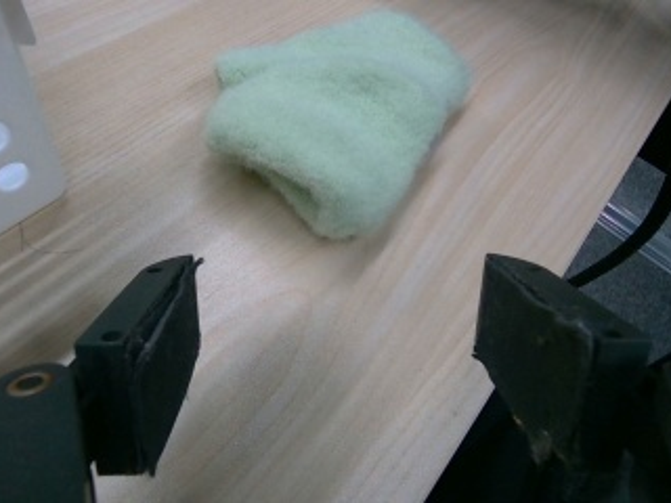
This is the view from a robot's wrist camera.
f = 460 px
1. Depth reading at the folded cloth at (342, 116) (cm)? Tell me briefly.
Roughly 15.3cm.
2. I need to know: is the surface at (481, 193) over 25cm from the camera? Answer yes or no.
no
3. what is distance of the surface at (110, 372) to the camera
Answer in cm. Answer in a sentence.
The depth is 6.3cm.
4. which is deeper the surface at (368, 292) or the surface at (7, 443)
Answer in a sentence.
It's the surface at (368, 292).
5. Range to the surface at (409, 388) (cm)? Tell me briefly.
13.9cm from the camera.
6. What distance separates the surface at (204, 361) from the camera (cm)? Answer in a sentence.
Its depth is about 12.7cm.
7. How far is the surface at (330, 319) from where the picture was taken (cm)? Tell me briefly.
14.3cm or so.
